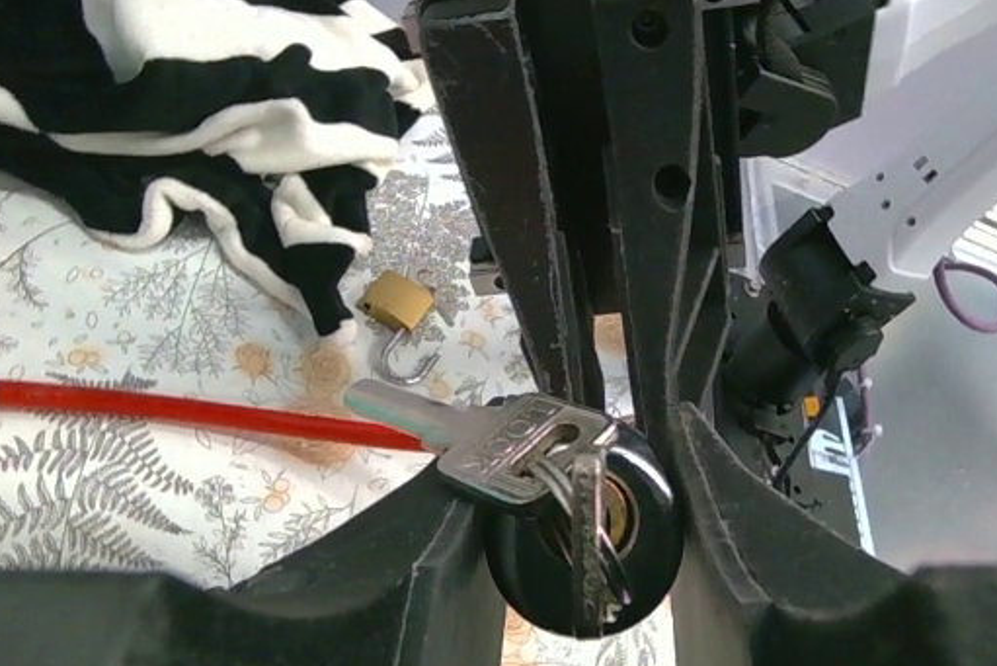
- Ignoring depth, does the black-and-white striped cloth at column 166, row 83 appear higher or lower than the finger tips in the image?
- Higher.
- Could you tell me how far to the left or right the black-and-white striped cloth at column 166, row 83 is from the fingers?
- Left by 23.2 centimeters.
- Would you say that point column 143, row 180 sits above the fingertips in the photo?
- Yes.
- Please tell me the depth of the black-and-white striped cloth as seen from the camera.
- 44.4 centimeters.
